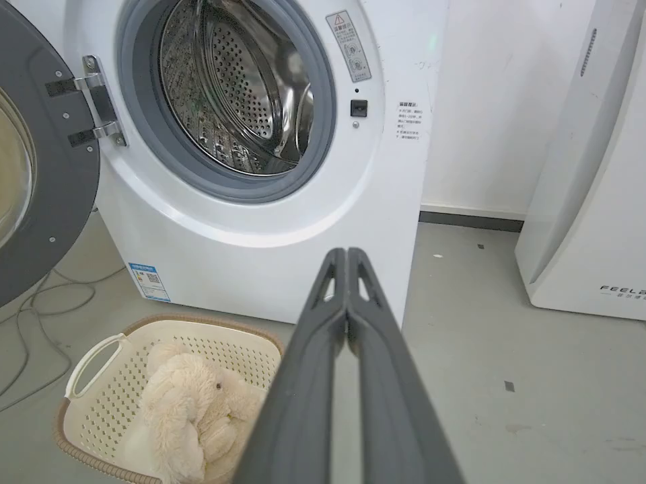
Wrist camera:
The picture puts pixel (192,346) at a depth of 621 millimetres.
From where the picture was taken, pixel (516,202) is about 941 millimetres away.
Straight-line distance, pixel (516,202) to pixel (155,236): 946 millimetres.
